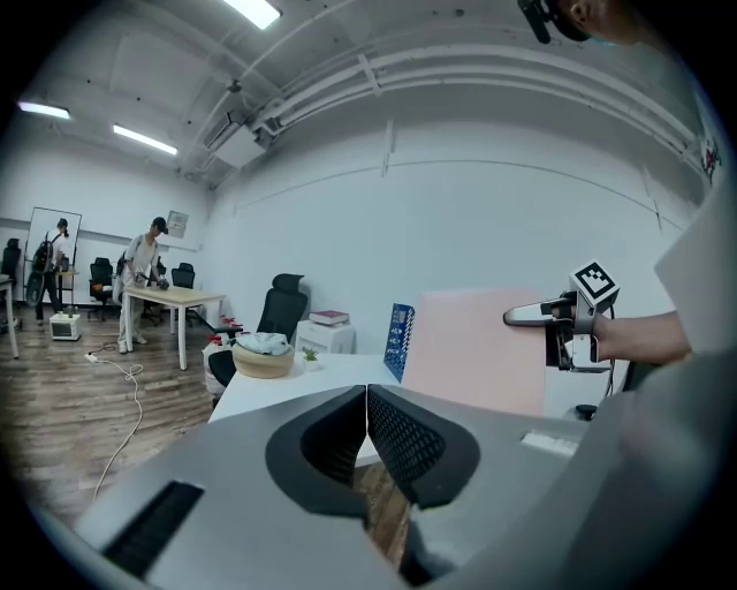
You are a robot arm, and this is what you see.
Please tell me the depth of the spot at [281, 311] as seen from the camera. Roughly is fine.
Approx. 1.4 m.
what is distance of the spot at [357, 270] to the camera
Roughly is fine.
Approx. 1.3 m.
In this picture, how far from the camera is the blue holder? Roughly is fine.
Approx. 0.9 m.
